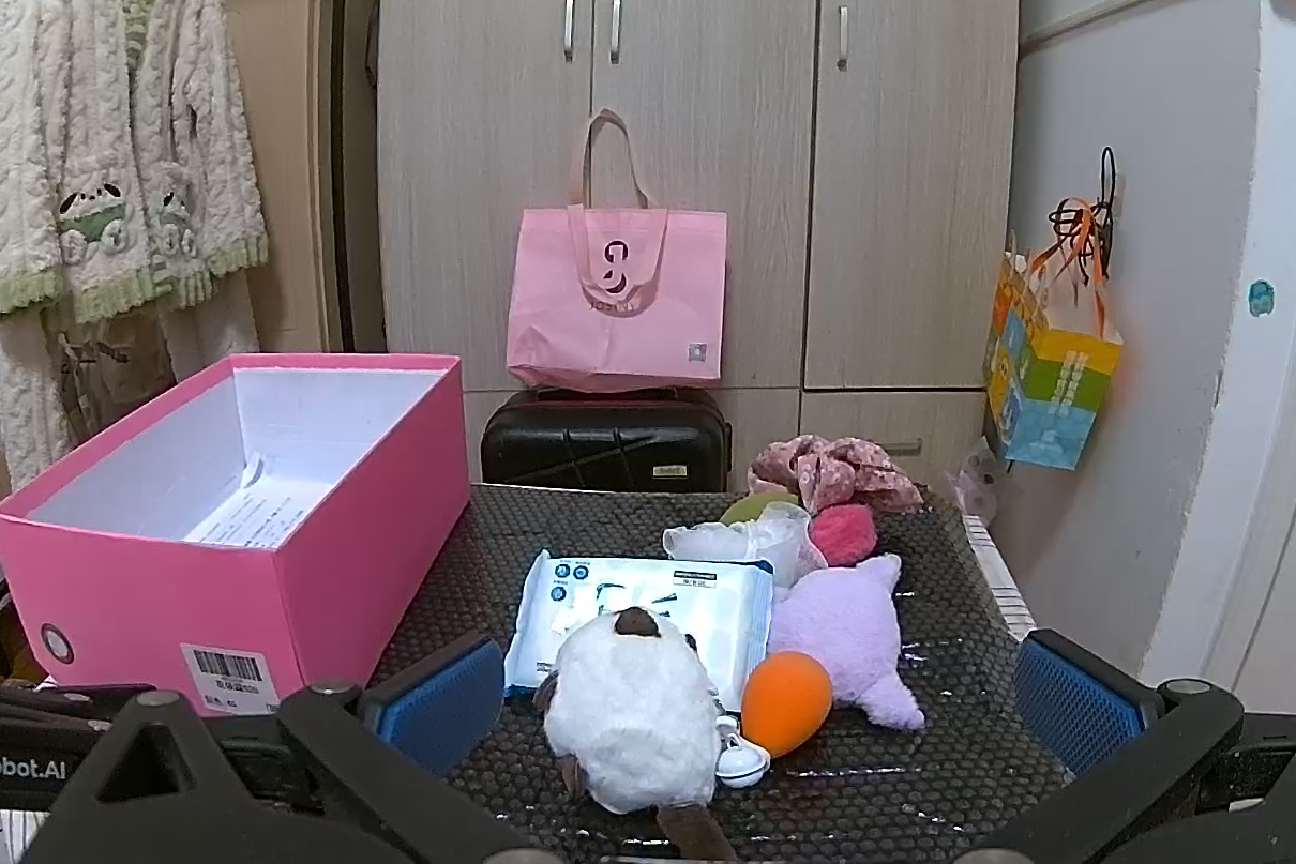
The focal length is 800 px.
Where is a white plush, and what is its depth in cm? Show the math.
Pixel: (634, 707)
Endpoints: (545, 720), (716, 705)
Apparent size = √((716 − 545)² + (720 − 705)²) = 172 px
True size ≈ 6.9 cm
Distance = focal length × true size / apparent size = 800 × 6.9 / 172 = 32.1 cm
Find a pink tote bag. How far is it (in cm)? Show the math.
Pixel: (616, 296)
Endpoints: (517, 246), (725, 258)
Apparent size = √((725 − 517)² + (258 − 246)²) = 208 px
True size ≈ 31.5 cm
Distance = focal length × true size / apparent size = 800 × 31.5 / 208 = 121.2 cm
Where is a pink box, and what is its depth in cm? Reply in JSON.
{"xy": [235, 547], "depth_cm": 27.6}
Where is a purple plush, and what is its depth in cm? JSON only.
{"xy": [835, 615], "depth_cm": 39.5}
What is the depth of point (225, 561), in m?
0.277
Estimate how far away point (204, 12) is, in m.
0.927
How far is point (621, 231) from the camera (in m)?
1.152
